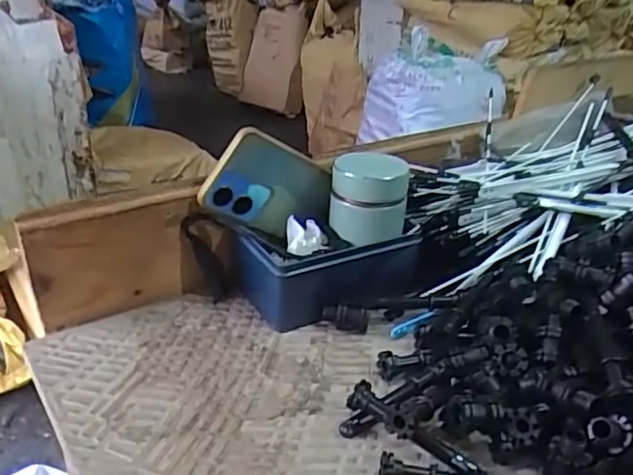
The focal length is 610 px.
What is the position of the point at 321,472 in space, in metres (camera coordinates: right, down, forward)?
(0.003, 0.141, 0.370)

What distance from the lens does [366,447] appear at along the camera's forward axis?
390 millimetres

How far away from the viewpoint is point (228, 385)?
1.431 feet

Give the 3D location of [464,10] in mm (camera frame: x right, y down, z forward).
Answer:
(540, -826, 2241)

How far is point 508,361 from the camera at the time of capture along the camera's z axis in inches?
16.78

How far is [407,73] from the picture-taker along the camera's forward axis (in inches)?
79.50

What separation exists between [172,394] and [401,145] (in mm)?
345

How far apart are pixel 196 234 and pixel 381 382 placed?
19.8 centimetres

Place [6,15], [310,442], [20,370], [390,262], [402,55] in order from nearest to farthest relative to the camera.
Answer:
[310,442] → [390,262] → [20,370] → [6,15] → [402,55]

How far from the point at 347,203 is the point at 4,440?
136.6cm

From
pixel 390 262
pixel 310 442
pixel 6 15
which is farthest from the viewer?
pixel 6 15

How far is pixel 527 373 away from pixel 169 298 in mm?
297

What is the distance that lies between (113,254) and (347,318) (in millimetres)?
193

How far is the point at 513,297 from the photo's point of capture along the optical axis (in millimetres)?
479

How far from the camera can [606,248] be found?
18.06 inches

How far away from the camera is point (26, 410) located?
1.577 meters

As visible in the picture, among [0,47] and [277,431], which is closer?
[277,431]

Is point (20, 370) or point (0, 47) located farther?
point (0, 47)

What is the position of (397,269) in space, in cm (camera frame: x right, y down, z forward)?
(7.1, 2.8, 54.2)

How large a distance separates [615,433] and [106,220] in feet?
1.229

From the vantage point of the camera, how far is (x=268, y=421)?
405 mm

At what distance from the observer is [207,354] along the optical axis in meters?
0.467

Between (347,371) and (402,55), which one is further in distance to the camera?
(402,55)
